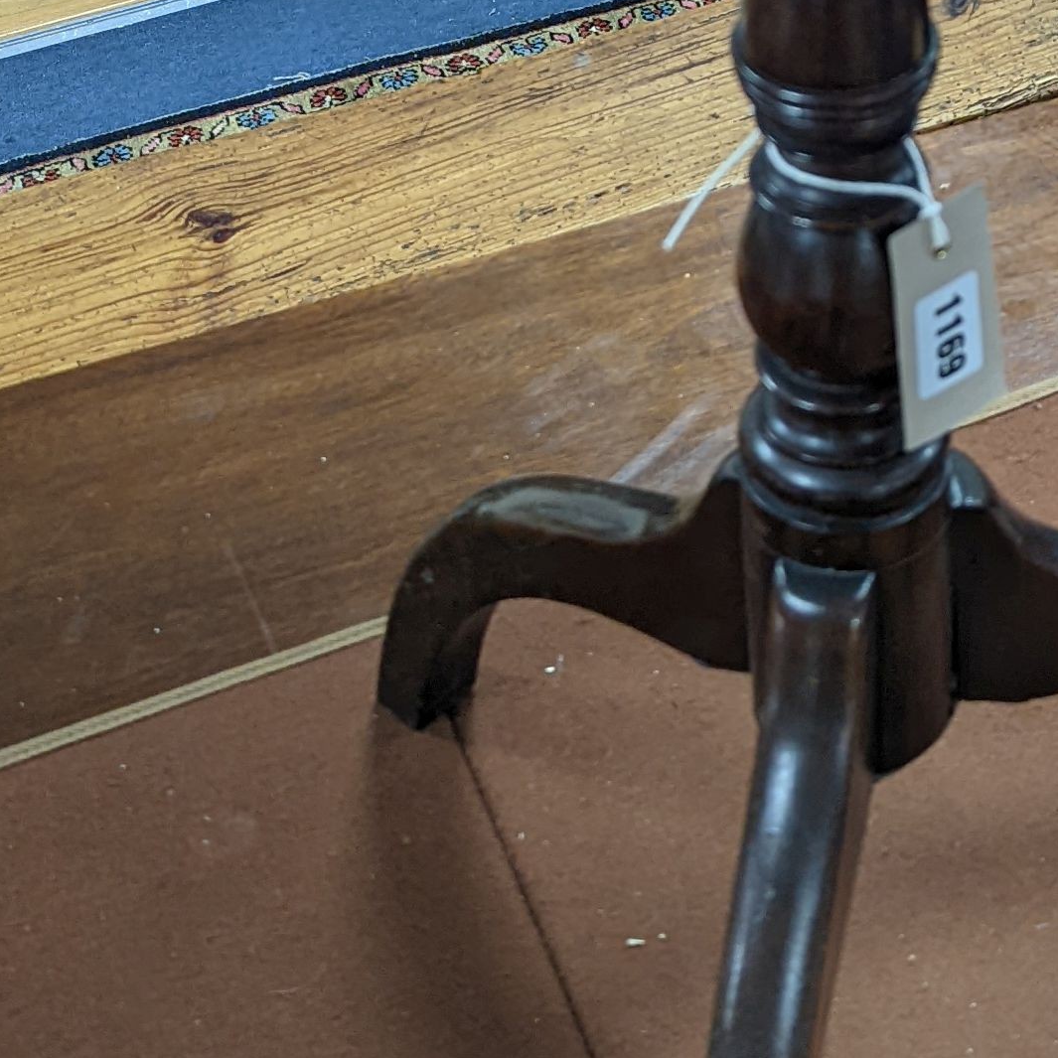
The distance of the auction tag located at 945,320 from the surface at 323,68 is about 1.21 m.
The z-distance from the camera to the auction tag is 1.04 m.
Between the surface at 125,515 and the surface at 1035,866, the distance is 0.37 m.
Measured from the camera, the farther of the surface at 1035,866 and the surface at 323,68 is the surface at 323,68.
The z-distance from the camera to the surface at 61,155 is 2.13 m.
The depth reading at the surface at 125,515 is 1.35 m.
